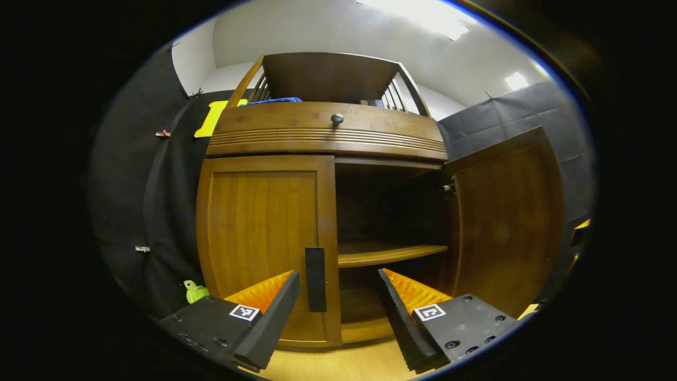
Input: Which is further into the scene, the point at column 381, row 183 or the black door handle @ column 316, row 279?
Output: point at column 381, row 183
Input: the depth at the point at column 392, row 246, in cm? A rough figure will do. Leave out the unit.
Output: 43
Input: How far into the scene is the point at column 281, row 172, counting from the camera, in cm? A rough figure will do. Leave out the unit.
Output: 31
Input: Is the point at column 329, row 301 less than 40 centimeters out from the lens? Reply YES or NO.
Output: YES.
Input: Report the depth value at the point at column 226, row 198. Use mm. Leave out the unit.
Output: 279
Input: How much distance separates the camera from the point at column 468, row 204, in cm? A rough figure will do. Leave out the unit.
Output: 29
